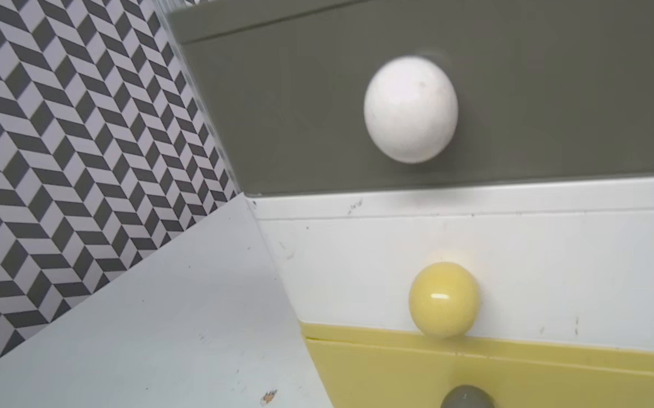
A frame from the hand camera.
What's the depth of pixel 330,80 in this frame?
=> 5.4 inches.
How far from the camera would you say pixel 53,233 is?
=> 21.5 inches.
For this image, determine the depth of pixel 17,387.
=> 15.0 inches.
